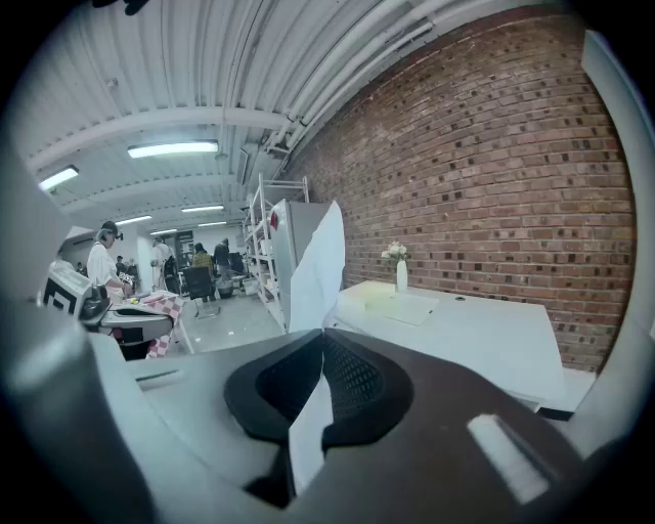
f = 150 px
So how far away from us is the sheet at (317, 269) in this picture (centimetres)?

Approx. 12.9 centimetres

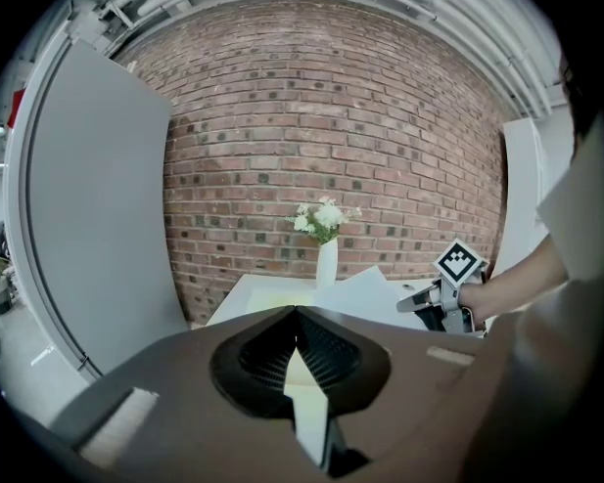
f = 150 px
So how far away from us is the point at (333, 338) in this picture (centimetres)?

Approx. 7.0 centimetres

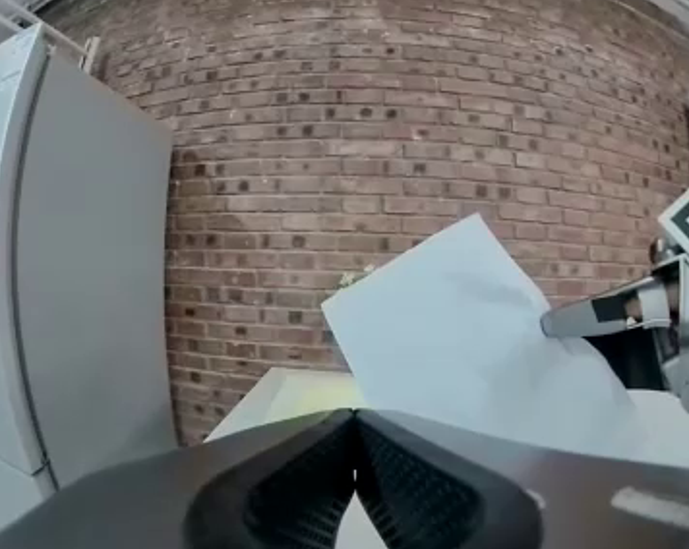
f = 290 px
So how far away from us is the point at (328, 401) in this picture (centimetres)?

Approx. 70.2 centimetres

